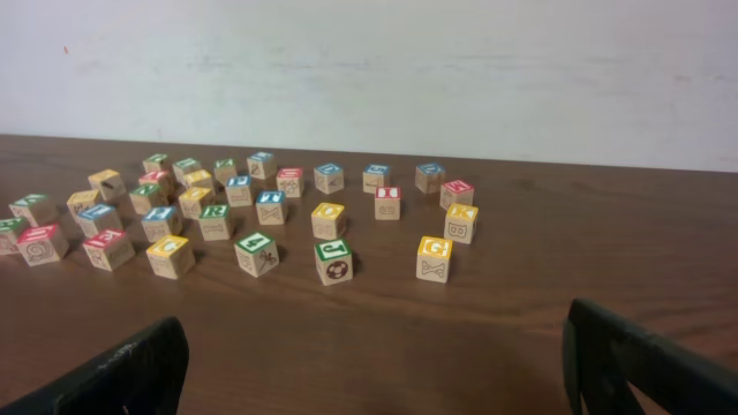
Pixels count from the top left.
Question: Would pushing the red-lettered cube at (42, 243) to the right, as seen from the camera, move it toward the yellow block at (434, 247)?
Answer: yes

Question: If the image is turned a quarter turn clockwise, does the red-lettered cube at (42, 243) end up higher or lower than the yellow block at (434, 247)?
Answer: higher

